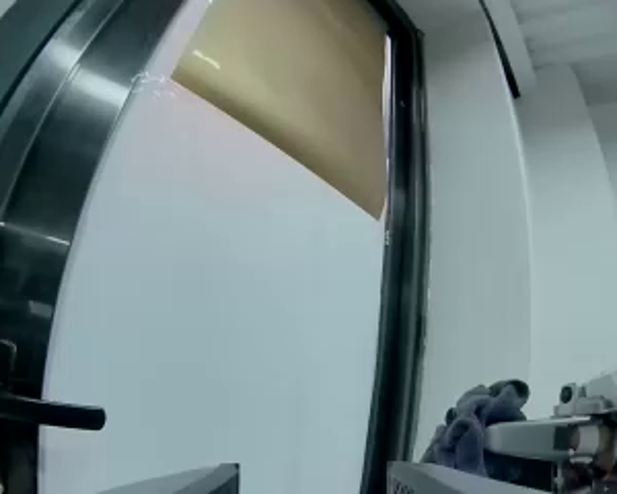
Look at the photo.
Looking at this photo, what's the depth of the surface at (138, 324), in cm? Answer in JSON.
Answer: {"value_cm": 35.3}
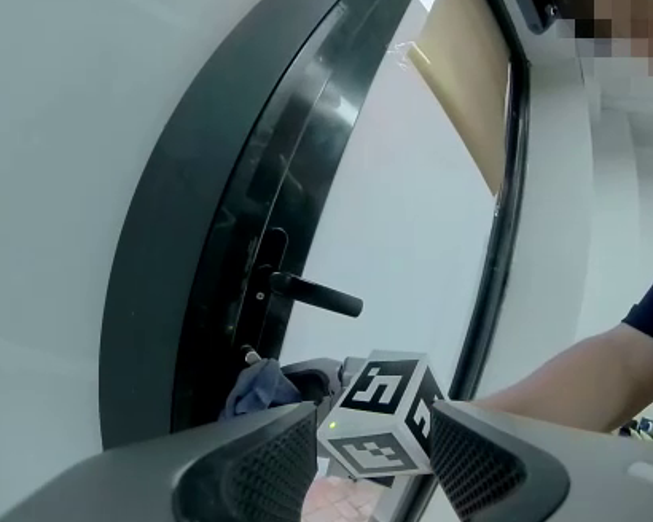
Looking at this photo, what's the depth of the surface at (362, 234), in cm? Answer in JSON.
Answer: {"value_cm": 36.5}
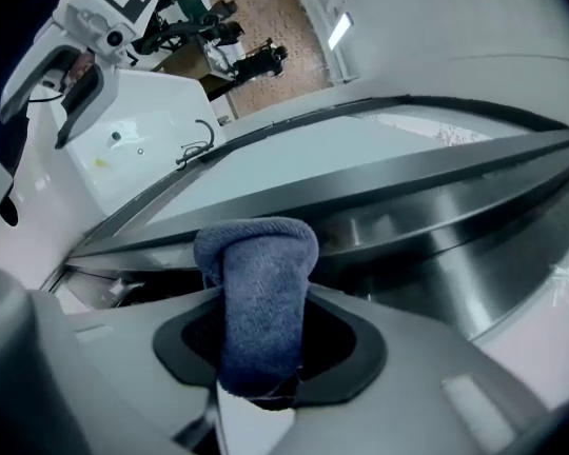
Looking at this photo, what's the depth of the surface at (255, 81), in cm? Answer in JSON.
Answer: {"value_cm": 254.0}
